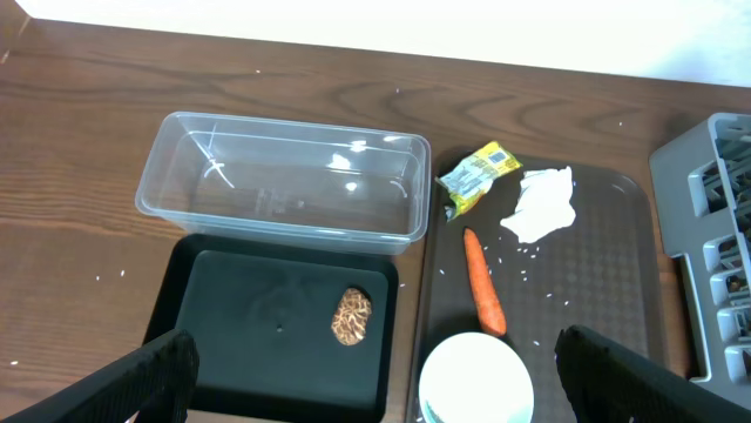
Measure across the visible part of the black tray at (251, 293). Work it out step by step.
True size ≈ 27.6 cm
Edge pixels: (151, 316), (390, 346)
Apparent size = sqrt((390 - 151)^2 + (346 - 316)^2) = 241 px
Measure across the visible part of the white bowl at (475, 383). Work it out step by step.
True size ≈ 11.4 cm
Edge pixels: (420, 377), (529, 377)
Apparent size = 529 - 420 = 109 px
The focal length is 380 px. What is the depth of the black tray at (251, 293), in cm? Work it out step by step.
Depth = focal length * true size / apparent size = 380 * 27.6 / 241 = 43.5 cm
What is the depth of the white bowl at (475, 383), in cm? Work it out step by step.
Depth = focal length * true size / apparent size = 380 * 11.4 / 109 = 39.7 cm
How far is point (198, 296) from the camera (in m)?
0.465
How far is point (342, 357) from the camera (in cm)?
44.4
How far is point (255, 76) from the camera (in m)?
0.597
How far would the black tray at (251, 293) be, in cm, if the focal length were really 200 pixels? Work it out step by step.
Depth = focal length * true size / apparent size = 200 * 27.6 / 241 = 22.9 cm
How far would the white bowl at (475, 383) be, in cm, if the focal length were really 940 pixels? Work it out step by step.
Depth = focal length * true size / apparent size = 940 * 11.4 / 109 = 98.3 cm
